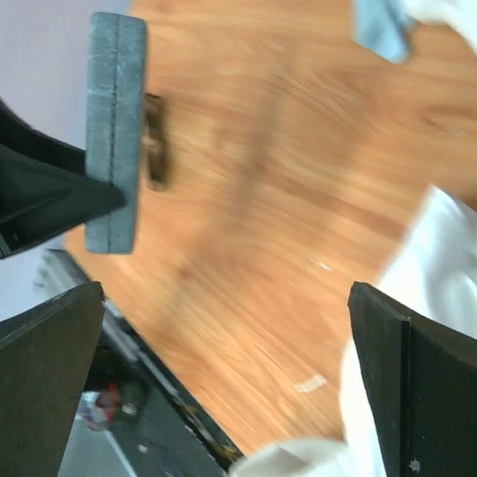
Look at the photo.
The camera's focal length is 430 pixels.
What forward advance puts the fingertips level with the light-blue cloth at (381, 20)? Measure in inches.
11.0in.
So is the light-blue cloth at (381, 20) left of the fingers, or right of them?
Right.
